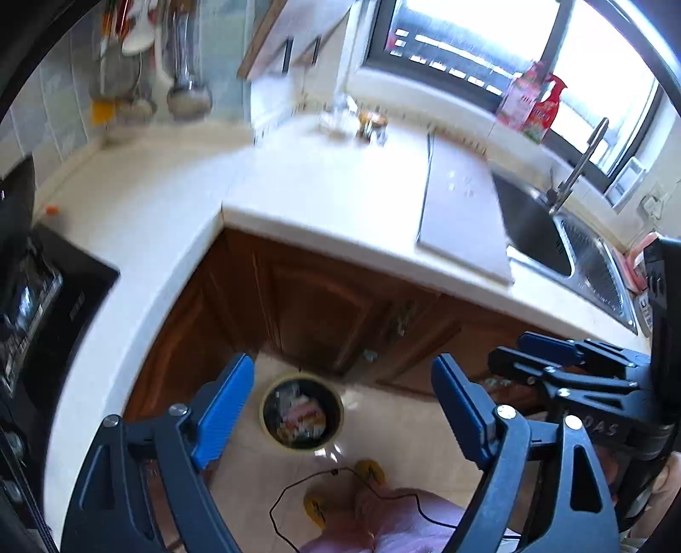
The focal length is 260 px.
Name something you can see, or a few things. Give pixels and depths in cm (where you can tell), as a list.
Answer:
- round yellow-rimmed trash bin (302, 411): 79.9 cm
- steel sink (565, 242)
- small orange scrap (52, 208)
- pale cutting board (463, 217): 39.3 cm
- black stove (39, 297)
- white countertop (306, 192): 37.2 cm

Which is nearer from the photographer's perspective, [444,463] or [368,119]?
[368,119]

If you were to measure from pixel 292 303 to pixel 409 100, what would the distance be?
642 millimetres

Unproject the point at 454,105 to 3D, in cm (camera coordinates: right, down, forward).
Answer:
(32.9, -52.0, 55.8)

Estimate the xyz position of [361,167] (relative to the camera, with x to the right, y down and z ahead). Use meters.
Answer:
(0.041, -0.217, 0.435)

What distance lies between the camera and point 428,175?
0.457 m

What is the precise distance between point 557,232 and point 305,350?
2.679ft

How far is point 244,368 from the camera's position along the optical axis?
103mm

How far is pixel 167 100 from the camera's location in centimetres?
32.5

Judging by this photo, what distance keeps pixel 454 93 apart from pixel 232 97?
67.0 centimetres

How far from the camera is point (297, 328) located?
636mm

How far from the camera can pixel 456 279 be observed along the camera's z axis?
0.333 meters

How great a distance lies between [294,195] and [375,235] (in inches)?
5.22

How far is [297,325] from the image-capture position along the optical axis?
2.031 ft

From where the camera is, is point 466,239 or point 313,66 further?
point 313,66

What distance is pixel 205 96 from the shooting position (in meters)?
0.349

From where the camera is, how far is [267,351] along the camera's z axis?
90.5 centimetres
